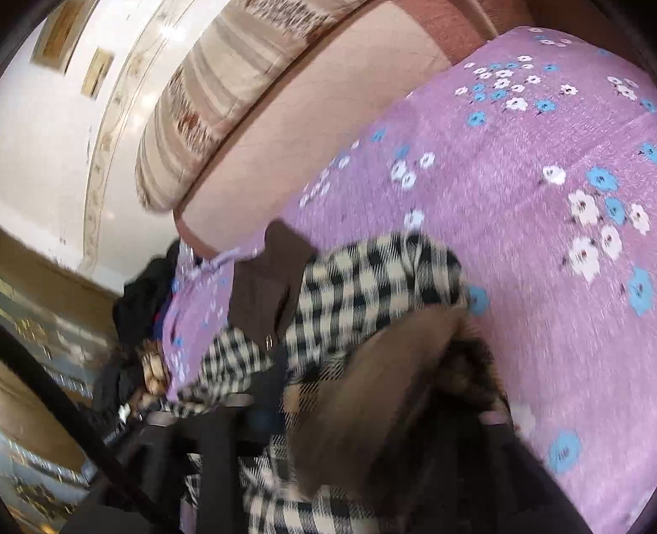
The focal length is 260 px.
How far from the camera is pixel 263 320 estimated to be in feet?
0.932

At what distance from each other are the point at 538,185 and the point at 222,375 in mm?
405

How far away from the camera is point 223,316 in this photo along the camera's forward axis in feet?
1.438

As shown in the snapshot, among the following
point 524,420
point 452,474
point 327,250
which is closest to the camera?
point 452,474

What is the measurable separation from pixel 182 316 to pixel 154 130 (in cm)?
48.4

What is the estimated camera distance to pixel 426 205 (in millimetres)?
203

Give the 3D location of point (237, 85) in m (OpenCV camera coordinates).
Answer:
(-0.149, -0.305, 0.334)

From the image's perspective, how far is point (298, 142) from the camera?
0.405 meters

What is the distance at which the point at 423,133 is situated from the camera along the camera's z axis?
244 mm

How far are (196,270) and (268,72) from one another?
1.759ft

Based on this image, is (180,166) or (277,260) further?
(180,166)

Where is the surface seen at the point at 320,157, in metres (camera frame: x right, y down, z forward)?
(-0.014, -0.190, 0.418)

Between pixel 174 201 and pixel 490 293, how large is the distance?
601 mm

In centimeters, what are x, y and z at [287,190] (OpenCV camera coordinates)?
(-7.6, -14.5, 46.7)

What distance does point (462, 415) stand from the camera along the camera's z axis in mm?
64

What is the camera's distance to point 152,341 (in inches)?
26.32

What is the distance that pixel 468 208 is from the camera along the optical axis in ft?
0.558

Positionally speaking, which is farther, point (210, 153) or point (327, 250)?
point (210, 153)

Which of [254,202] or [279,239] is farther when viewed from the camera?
[254,202]

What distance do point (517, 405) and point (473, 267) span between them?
9.1cm

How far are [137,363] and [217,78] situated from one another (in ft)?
2.580

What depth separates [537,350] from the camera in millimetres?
97

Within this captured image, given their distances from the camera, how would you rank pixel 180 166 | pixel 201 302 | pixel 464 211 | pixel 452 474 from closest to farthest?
pixel 452 474 < pixel 464 211 < pixel 180 166 < pixel 201 302
